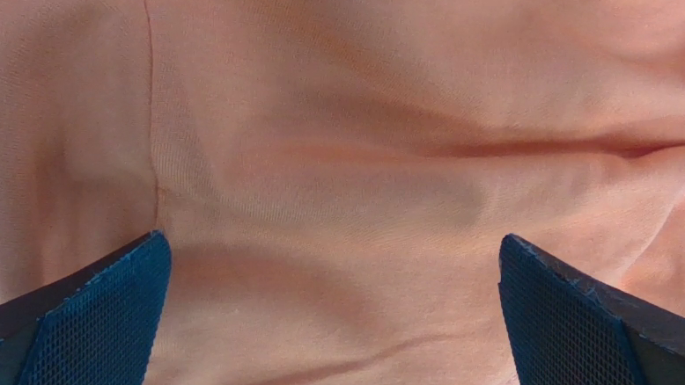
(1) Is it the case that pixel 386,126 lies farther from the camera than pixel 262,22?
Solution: Yes.
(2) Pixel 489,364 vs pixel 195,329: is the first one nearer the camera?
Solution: No.
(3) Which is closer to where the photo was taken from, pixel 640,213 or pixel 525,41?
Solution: Pixel 525,41.
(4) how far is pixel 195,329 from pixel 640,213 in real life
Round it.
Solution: 6 in.
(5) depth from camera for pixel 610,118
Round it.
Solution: 7 in.
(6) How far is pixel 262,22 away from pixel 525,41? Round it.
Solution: 3 in.
